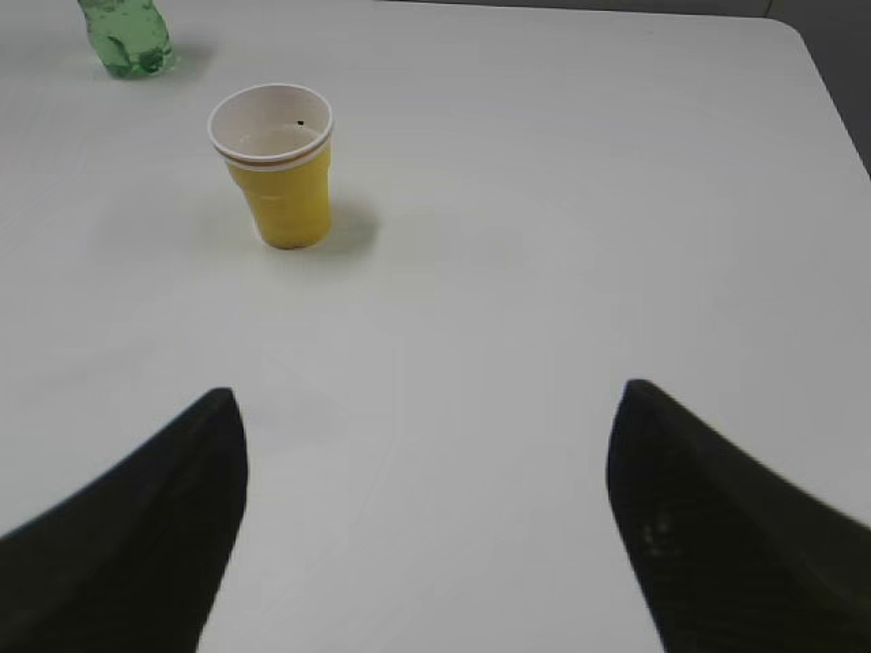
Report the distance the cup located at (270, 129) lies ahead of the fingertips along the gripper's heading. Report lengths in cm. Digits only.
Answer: 32.0
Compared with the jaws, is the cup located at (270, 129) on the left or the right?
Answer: left
